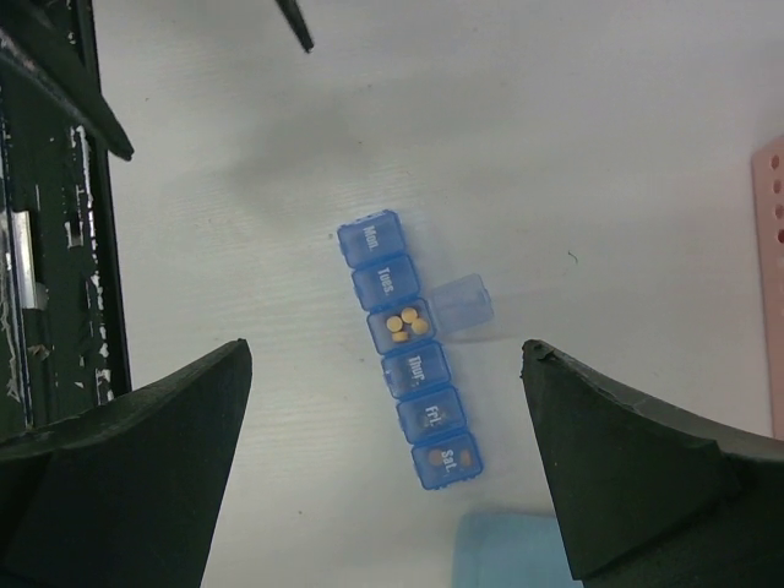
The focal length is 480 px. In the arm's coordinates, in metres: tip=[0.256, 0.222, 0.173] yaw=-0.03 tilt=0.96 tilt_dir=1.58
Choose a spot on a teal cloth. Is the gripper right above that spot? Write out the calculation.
Teal cloth: at (505, 550)
Spot straight below the gripper: (400, 339)
Offset right in the image: about 0.063 m
Offset up in the image: about -0.128 m
Image right, in the arm's axes = (cos(yaw), sin(yaw)) = (cos(-0.03), sin(-0.03)) = (1.000, -0.030)
Image up, in the arm's axes = (-sin(yaw), cos(yaw)) = (0.030, 1.000)
Move = offset right * image right + offset up * image up = 0.063 * (1.000, -0.030) + (-0.128) * (0.030, 1.000) = (0.059, -0.130) m
Target = tip + move = (0.256, 0.222) + (0.059, -0.130) = (0.315, 0.092) m
Length of the move = sqrt(0.059^2 + (-0.130)^2) = 0.143 m
Lined up (within 0.02 m)? 0.143 >= 0.02, so no
